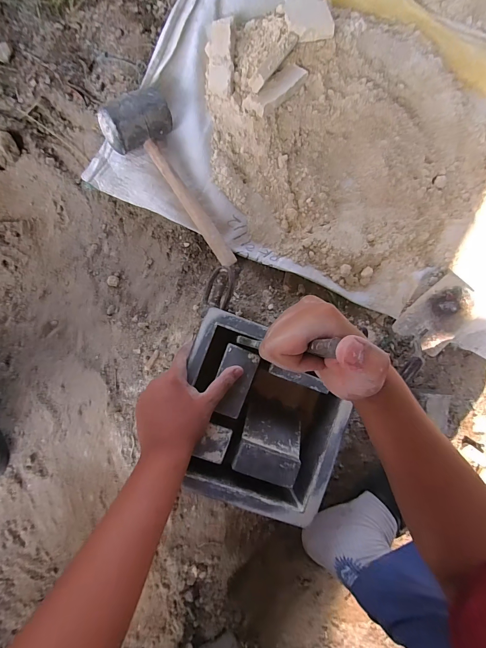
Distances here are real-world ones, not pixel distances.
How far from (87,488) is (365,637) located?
1.917ft

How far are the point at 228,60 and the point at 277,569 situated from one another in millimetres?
859

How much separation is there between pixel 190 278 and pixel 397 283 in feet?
1.225

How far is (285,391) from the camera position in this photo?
53.3cm

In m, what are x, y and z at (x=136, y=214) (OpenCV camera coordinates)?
(-0.180, -0.186, 0.543)

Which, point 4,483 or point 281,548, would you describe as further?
point 281,548

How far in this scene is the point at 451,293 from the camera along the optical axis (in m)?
0.562

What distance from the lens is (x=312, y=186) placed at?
0.547 meters

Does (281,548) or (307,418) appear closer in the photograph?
(307,418)

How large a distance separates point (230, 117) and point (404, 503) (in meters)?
0.582

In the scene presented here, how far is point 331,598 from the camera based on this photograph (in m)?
0.590

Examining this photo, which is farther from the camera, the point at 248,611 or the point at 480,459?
the point at 480,459

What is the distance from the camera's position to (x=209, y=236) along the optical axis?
0.518 meters

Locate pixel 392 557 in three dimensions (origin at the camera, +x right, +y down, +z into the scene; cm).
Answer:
(20.6, 32.2, 44.0)

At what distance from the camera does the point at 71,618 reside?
24.6 cm

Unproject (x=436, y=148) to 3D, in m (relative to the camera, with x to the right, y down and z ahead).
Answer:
(0.358, -0.325, 0.591)

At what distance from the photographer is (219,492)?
1.412 ft

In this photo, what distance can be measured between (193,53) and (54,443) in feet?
2.212

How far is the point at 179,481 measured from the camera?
1.184ft

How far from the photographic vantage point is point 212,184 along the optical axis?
52.2cm

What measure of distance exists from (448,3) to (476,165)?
285 mm
